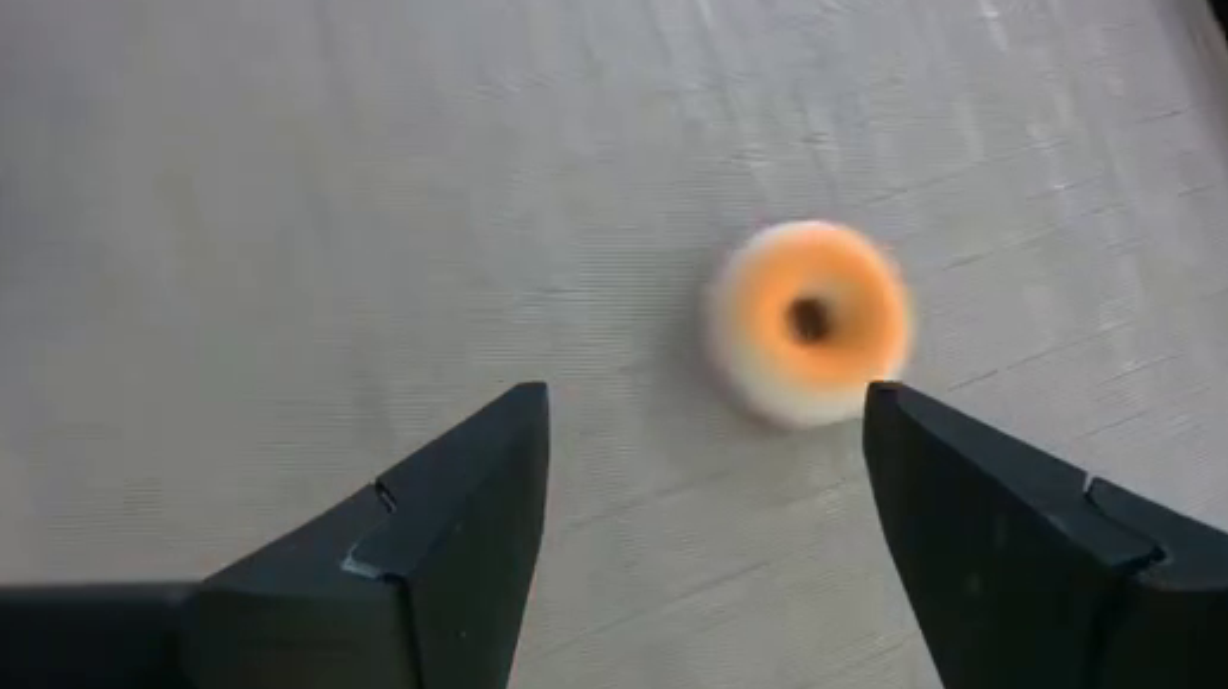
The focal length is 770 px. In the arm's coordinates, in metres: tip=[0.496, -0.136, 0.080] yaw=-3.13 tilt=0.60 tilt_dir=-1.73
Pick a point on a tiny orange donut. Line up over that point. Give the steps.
Tiny orange donut: at (806, 321)
Going straight down, the gripper lands at: (654, 446)
Error right in the picture ≈ 0.035 m
Error up in the picture ≈ 0.031 m
Picture right, in the arm's axes = (cos(yaw), sin(yaw)) = (cos(-3.13), sin(-3.13)) = (-1.000, -0.012)
Picture up, in the arm's axes = (-sin(yaw), cos(yaw)) = (0.012, -1.000)
Move = error right × picture right + error up × picture up = 0.035 × (-1.000, -0.012) + 0.031 × (0.012, -1.000) = (-0.035, -0.031) m
Goal = tip + move = (0.496, -0.136) + (-0.035, -0.031) = (0.461, -0.167) m
Length of the move = √((-0.035)² + (-0.031)²) = 0.047 m
Lined up before the move (within 0.02 m)? 0.047 ≥ 0.02, so no
